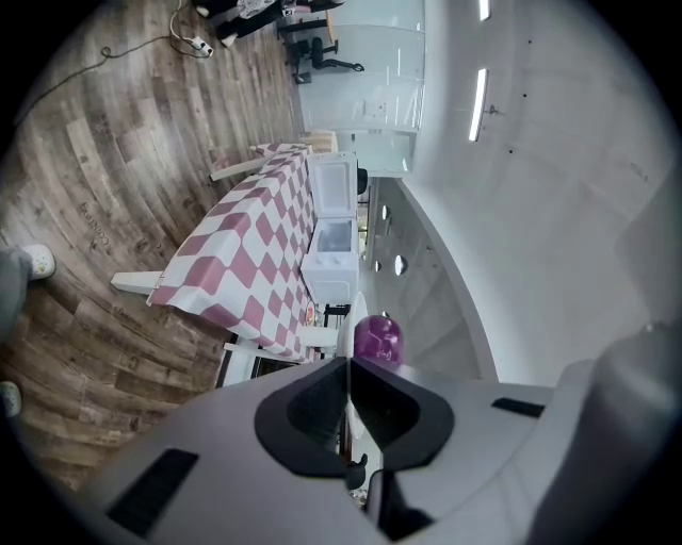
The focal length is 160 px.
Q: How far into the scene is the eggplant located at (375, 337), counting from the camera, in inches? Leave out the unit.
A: 4.4
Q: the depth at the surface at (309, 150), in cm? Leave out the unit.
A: 73.7
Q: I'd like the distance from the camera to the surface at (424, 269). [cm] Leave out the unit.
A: 432.2
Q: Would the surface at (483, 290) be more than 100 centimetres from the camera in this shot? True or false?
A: true
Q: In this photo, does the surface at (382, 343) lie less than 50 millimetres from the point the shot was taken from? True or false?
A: false
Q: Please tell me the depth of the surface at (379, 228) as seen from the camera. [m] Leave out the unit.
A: 5.841
